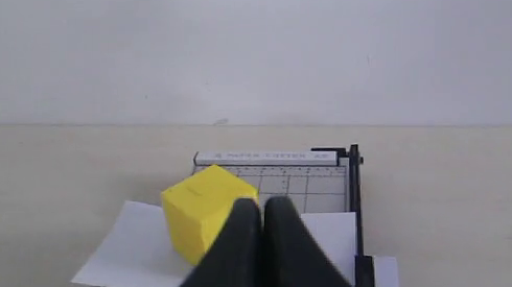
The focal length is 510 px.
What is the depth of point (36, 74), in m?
0.784
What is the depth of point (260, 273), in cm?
9.9
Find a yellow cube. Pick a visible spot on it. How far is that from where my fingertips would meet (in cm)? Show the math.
Where the fingertips would meet: pixel (262, 235), depth ≈ 12.1 cm
Yellow cube: pixel (196, 204), depth ≈ 44.0 cm
Ahead = object depth - fingertip depth = 44.0 - 12.1 = 31.9 cm
Right of the fingertips ≈ -5.6 cm
Down from the fingertips ≈ 6.4 cm
Distance = √(ahead² + right² + down²) = √(31.9² + (-5.6)² + 6.4²) = 33.0 cm
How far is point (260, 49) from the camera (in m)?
0.689
